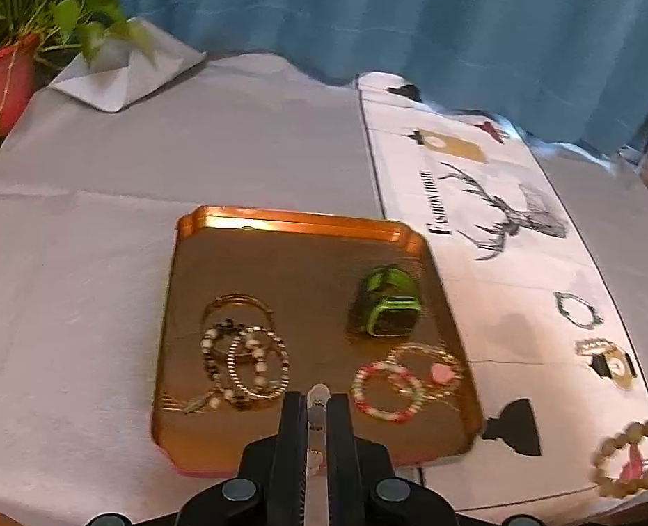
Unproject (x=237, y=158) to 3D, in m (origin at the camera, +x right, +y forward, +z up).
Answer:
(-0.103, 0.501, 0.126)

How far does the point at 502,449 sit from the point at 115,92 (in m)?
0.628

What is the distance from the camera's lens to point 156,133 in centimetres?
51.0

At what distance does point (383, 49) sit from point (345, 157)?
272 mm

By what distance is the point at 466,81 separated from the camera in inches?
25.51

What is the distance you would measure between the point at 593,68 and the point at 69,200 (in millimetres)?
813

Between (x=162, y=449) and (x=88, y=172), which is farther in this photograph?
(x=88, y=172)

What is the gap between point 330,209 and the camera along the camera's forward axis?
469mm

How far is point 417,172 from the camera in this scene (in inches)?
22.08

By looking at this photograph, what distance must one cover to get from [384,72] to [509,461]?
0.652 m

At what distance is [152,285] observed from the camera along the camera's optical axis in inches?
14.05

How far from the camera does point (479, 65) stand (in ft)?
2.054

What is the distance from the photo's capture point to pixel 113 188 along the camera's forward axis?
429mm

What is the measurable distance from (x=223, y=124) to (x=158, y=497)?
46.0cm

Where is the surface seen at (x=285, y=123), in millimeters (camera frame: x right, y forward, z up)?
(-54, 579, 196)

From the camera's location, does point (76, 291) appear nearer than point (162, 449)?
No

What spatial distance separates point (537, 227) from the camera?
1.771ft

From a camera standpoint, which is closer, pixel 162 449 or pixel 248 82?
pixel 162 449

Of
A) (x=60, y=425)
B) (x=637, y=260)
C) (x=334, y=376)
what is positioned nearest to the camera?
(x=60, y=425)

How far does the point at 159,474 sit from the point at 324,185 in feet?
1.174

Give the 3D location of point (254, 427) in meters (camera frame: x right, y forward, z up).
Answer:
(-0.051, 0.292, -0.119)

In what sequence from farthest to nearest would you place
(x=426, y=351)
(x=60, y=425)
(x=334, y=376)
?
(x=426, y=351) > (x=334, y=376) > (x=60, y=425)

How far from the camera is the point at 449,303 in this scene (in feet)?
1.273
